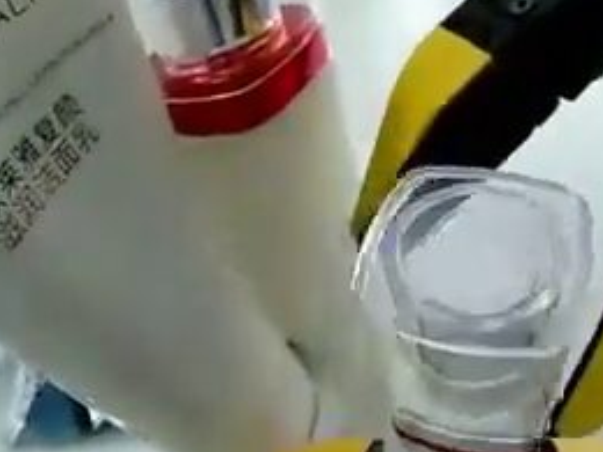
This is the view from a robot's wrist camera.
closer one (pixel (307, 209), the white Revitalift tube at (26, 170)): The white Revitalift tube at (26, 170).
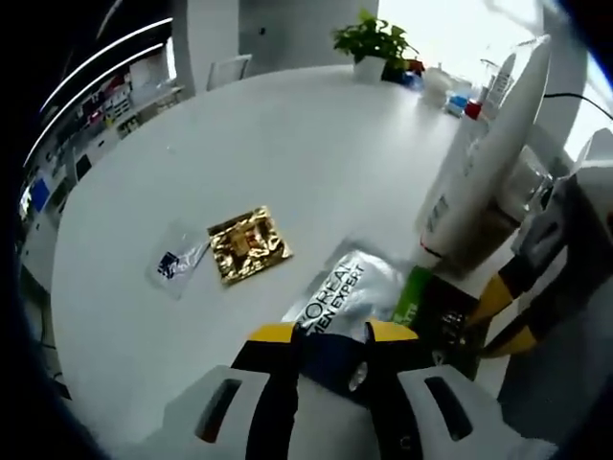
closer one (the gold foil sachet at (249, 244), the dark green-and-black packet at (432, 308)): The dark green-and-black packet.
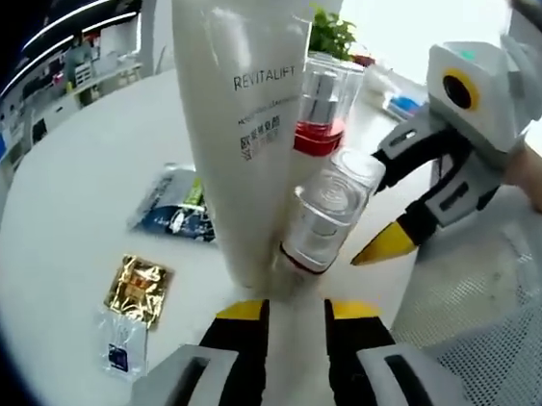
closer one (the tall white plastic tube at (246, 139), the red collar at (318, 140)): The tall white plastic tube.
